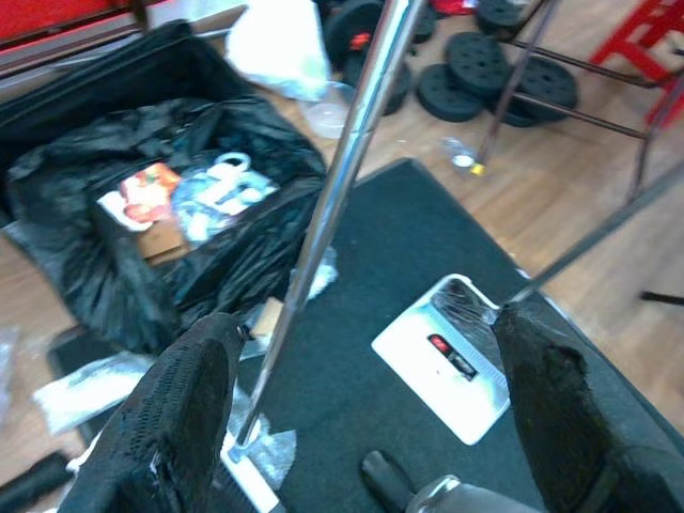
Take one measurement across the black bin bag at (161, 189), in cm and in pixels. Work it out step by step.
True span ≈ 45.6 cm
Edge pixels: (30, 255), (291, 126)
Span in the image = √((291 − 30)² + (255 − 126)²) = 291 px
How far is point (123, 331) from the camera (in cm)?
60.2
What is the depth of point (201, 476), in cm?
7.5
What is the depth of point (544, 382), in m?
0.080
